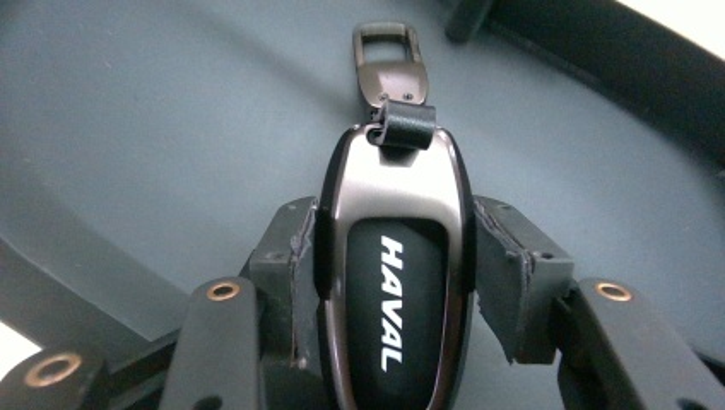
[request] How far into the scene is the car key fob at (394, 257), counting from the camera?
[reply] Roughly 0.089 metres from the viewpoint.
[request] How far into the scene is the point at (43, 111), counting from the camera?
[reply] Roughly 0.123 metres from the viewpoint.
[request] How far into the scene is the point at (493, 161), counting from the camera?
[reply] Roughly 0.127 metres from the viewpoint.
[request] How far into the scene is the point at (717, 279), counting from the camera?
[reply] Roughly 0.124 metres from the viewpoint.
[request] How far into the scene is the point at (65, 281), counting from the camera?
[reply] Roughly 0.115 metres from the viewpoint.
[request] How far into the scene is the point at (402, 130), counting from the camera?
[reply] Roughly 0.087 metres from the viewpoint.
